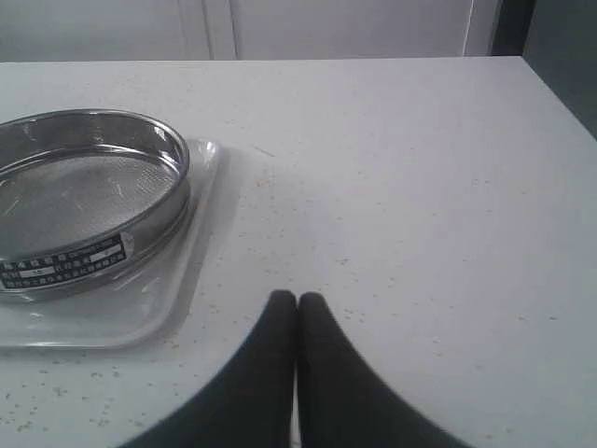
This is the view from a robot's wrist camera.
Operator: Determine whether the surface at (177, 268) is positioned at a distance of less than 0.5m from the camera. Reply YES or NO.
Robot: YES
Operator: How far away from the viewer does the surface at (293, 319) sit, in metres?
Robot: 0.100
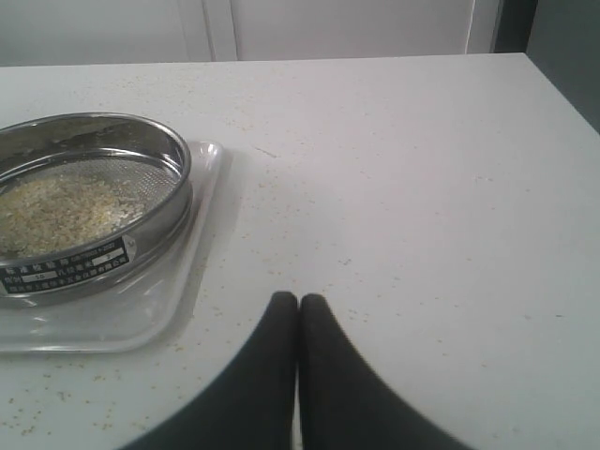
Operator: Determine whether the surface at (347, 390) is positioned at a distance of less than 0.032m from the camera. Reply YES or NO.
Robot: NO
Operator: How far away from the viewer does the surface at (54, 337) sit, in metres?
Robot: 0.321
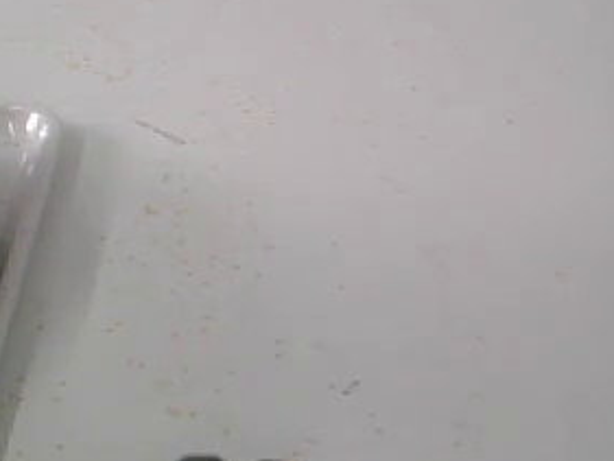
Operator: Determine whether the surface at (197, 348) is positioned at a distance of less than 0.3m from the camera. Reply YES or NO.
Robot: NO
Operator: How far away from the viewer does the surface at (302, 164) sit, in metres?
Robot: 0.471
